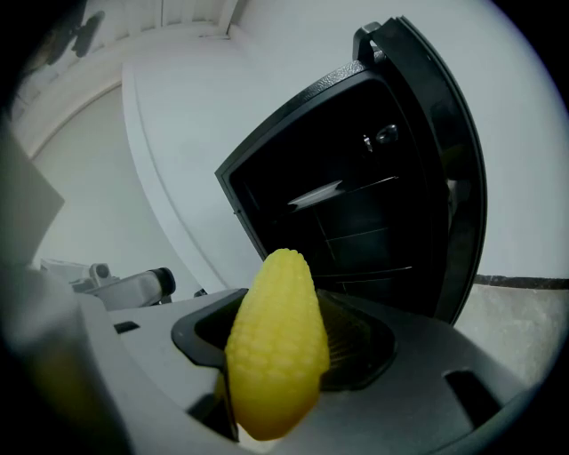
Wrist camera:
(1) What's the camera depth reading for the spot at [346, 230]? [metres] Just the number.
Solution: 0.519
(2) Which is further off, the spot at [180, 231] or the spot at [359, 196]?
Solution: spot at [180, 231]
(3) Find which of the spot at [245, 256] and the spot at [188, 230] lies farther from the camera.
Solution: spot at [245, 256]
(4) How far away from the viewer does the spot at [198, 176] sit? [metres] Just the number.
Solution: 0.592
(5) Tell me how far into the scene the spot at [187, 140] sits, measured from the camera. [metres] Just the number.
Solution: 0.550
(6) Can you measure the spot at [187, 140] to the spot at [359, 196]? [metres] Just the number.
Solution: 0.862
